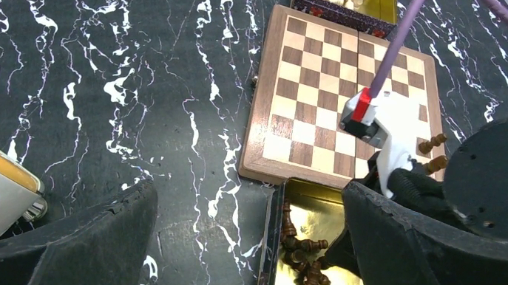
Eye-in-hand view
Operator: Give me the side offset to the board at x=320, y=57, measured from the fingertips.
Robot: 9.9 cm to the right
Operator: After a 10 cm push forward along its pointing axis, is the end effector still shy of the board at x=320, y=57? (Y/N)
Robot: Y
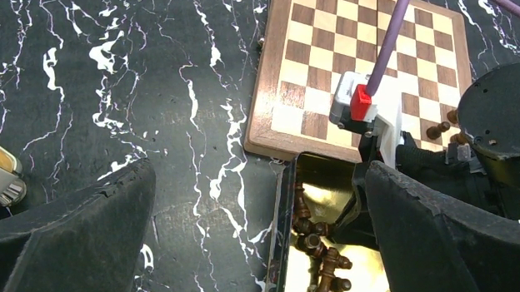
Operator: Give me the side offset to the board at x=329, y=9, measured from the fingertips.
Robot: 8.7 cm to the right
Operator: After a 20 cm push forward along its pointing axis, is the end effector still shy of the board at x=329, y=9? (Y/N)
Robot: Y
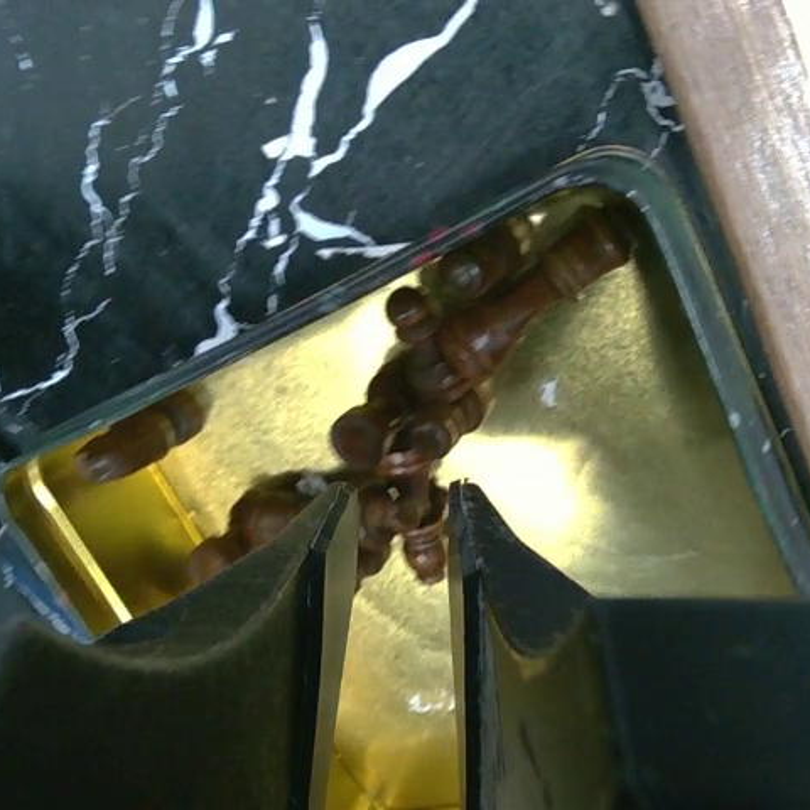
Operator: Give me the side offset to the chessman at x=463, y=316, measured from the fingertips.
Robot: 1.4 cm to the right
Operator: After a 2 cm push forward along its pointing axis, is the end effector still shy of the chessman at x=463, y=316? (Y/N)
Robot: Y
